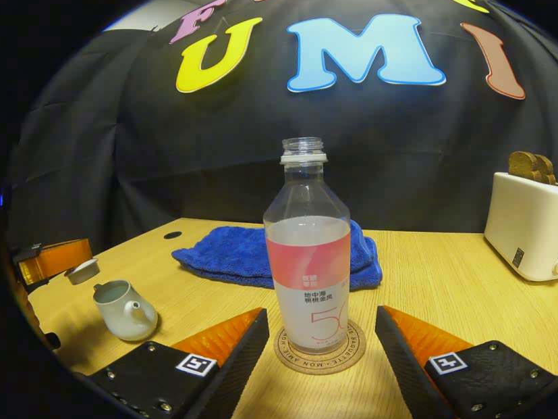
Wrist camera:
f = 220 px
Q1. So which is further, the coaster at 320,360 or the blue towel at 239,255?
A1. the blue towel

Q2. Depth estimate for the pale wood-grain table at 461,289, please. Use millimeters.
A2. 185 mm

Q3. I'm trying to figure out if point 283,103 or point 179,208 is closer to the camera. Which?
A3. point 283,103

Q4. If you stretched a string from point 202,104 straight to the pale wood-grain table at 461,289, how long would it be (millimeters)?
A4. 787 mm

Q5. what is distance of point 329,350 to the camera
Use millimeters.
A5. 148 mm

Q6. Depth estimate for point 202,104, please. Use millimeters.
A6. 570 mm

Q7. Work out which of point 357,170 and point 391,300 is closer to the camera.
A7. point 391,300

